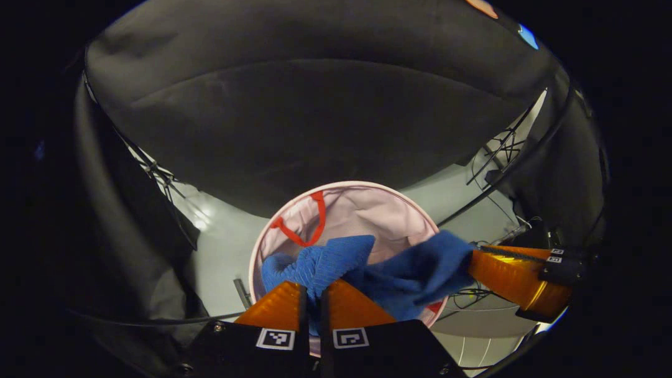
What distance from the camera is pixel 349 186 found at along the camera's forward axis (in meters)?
0.41

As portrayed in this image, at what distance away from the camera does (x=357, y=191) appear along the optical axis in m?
0.42

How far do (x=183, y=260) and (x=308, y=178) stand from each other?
630 millimetres

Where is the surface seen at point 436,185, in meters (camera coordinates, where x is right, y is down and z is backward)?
(0.558, -0.026, -1.008)

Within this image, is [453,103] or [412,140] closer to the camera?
[453,103]

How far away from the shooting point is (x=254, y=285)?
0.26 meters

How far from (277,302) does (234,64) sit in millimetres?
414

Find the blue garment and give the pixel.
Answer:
[352,266]

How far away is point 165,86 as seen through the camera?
23.7cm

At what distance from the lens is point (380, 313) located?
0.09m

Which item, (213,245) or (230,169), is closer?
(230,169)

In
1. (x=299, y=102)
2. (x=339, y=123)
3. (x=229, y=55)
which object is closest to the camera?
(x=229, y=55)

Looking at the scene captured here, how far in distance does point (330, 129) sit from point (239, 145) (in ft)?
0.76

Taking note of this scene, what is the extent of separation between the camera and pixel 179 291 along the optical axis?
461 mm

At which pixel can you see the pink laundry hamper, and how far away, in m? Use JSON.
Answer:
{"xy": [388, 207], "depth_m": 0.430}

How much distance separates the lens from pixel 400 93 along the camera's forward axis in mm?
375

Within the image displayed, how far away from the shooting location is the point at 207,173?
0.49 metres

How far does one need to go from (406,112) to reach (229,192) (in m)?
0.58

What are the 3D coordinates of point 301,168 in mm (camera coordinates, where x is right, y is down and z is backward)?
(-100, -67, -568)
